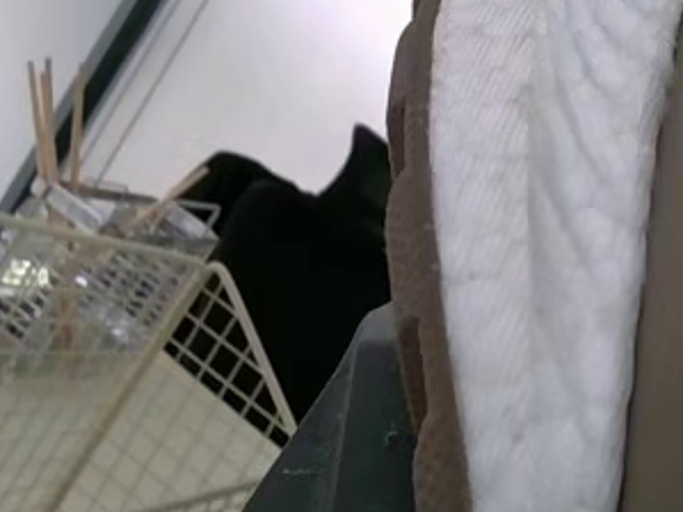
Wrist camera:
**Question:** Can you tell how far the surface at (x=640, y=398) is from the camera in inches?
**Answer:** 2.5

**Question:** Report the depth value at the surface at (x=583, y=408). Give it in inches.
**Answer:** 2.5

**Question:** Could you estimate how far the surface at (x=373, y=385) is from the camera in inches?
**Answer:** 2.8

